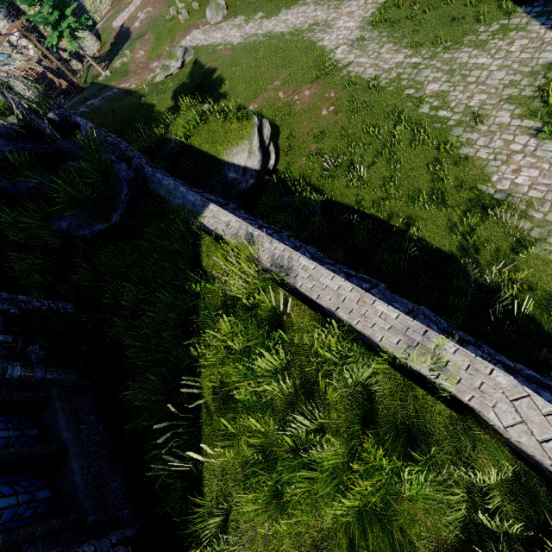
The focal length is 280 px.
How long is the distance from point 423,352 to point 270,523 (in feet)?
9.19

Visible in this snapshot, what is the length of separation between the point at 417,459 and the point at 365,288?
283cm

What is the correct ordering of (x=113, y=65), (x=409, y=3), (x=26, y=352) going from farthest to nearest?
(x=113, y=65) → (x=409, y=3) → (x=26, y=352)

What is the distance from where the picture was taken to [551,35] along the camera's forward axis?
9.98 m

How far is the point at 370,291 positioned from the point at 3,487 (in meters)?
5.86

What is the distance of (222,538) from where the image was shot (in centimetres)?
340

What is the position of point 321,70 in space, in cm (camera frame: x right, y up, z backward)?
(251, 1139, -1528)

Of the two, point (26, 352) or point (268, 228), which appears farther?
point (268, 228)

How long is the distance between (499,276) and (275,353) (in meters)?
7.15

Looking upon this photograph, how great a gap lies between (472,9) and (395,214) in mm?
10807

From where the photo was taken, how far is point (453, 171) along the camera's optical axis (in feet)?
31.2

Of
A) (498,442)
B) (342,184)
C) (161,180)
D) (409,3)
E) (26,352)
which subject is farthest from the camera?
(409,3)

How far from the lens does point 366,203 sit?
34.4ft

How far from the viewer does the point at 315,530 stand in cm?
313

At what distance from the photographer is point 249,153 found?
33.9 feet

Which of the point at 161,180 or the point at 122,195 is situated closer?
the point at 122,195

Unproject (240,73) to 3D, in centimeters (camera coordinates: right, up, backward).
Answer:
(-250, 1415, -1931)

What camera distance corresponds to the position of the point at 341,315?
4082mm

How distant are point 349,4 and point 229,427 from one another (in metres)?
23.2

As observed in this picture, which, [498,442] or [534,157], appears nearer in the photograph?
[498,442]

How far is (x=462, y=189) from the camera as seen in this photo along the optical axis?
910 centimetres

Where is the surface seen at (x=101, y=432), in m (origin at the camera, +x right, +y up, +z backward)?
(-3.05, -2.73, -4.82)

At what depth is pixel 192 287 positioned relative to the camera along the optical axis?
5668 millimetres
